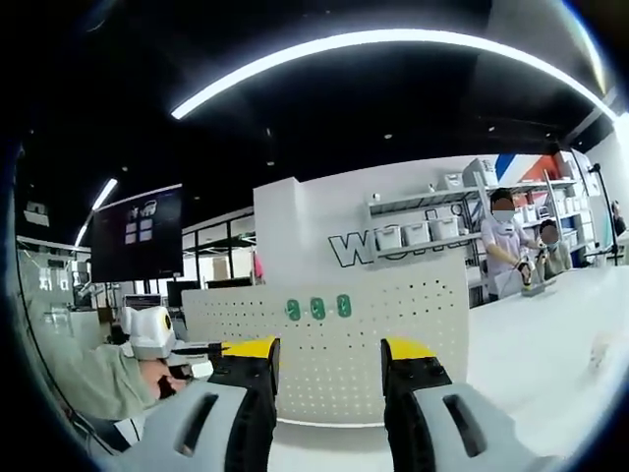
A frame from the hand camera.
> If I'm looking through this camera, how far away is the surface at [364, 238]? Report lengths in feet.
9.6
> Estimate how far from the lens the surface at [333, 400] is. Report lengths in feet.
1.2
> Is the surface at [275, 326] further back in the scene than the surface at [193, 229]? (Y/N)
N
